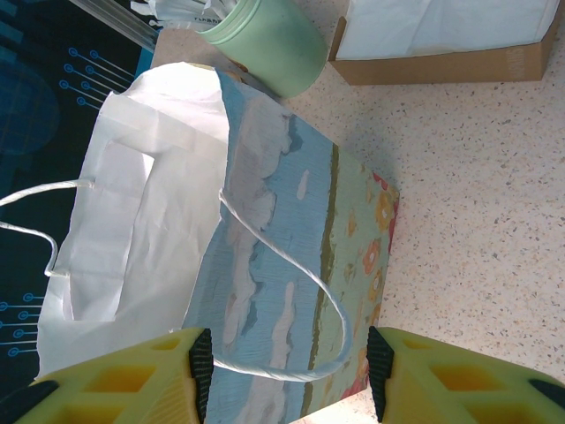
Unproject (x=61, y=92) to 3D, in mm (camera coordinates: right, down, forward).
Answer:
(-467, -259, 719)

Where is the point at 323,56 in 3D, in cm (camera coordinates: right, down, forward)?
(5.5, -21.7, 47.2)

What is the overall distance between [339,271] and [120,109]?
0.203 m

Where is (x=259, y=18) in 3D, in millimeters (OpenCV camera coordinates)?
(-27, -218, 380)

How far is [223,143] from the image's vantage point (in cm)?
31.8

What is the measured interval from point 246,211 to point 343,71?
0.290m

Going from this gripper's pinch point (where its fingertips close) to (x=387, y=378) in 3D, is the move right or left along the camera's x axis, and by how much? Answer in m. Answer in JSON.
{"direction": "right", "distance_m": 0.022}

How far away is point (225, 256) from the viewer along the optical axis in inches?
6.65

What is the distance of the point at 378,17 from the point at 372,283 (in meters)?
0.293

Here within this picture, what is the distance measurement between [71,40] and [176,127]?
0.649 metres

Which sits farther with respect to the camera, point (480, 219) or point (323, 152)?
point (480, 219)

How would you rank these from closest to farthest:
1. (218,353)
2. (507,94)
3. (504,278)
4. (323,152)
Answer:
(218,353) → (323,152) → (504,278) → (507,94)

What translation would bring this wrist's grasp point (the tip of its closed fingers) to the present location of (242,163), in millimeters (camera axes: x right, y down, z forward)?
(-23, -62, 89)

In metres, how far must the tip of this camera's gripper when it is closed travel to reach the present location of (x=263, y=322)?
0.121

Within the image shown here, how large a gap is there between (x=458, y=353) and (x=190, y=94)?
0.677 feet

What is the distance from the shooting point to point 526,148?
313mm

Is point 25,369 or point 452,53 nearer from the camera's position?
point 452,53

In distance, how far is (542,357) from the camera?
0.276 m

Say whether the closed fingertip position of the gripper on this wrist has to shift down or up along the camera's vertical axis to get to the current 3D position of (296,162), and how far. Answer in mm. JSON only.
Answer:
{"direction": "up", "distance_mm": 69}

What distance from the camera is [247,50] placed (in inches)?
16.16

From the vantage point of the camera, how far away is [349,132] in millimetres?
430

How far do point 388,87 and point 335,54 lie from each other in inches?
2.92

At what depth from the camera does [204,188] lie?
0.317 m

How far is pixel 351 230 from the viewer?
28.4 centimetres

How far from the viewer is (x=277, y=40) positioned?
1.346 ft

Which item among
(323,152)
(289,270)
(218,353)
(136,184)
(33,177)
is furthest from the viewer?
(33,177)

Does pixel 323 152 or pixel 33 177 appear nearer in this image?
pixel 323 152
